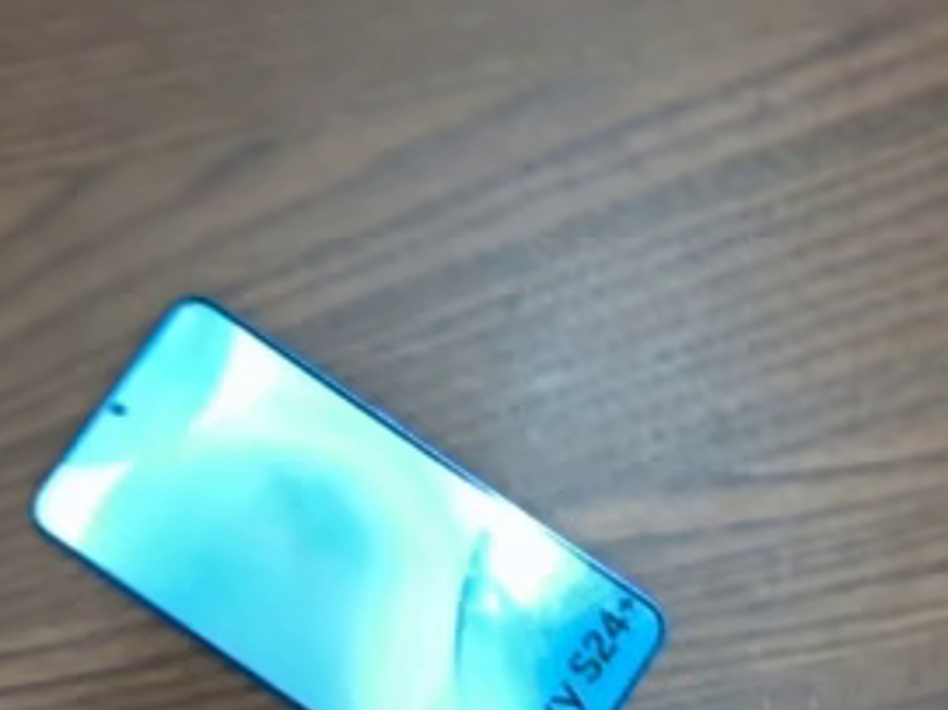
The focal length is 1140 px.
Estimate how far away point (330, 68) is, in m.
0.321
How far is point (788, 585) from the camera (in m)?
0.314
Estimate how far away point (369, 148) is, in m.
0.319
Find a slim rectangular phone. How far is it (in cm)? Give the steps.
Pixel: (264, 508)
Endpoints: (270, 688), (432, 451)
Span in the image = √((432 - 270)² + (688 - 451)²) = 287 px
True span ≈ 7.4 cm
Depth = focal length × true span / span in the image = 1140 × 7.4 / 287 = 29.4 cm
